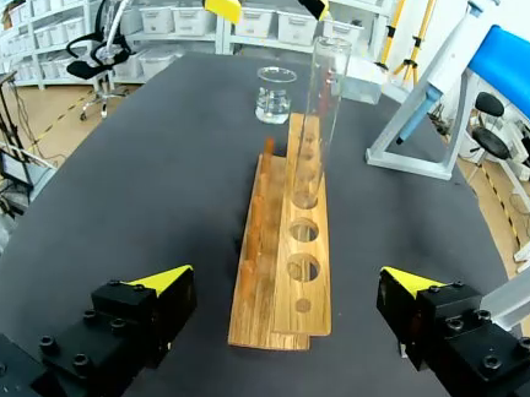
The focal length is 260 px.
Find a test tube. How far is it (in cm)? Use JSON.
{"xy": [330, 52], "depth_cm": 11.9}
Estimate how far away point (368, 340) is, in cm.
20.0
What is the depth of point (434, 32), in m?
1.816
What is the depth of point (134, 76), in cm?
189.1
